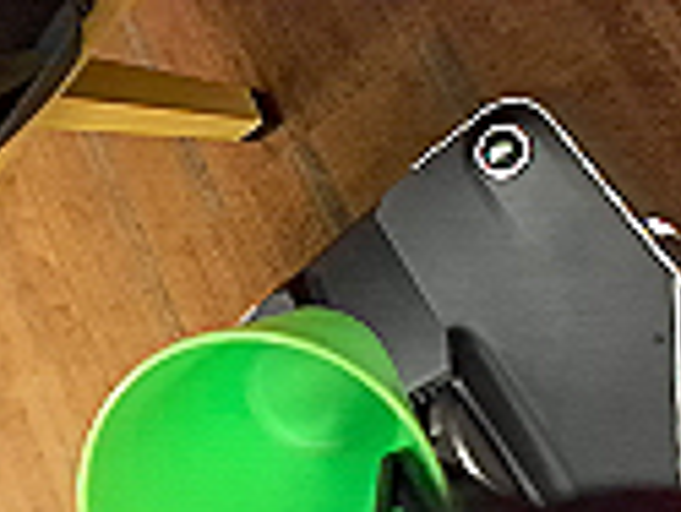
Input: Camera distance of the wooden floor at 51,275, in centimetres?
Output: 160.3cm
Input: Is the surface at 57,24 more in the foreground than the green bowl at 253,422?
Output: No
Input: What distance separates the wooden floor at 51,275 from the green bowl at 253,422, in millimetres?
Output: 1694mm
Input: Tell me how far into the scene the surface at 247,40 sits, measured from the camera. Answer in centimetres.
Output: 100.6cm
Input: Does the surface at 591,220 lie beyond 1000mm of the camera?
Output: No
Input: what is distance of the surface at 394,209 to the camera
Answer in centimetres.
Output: 58.9cm
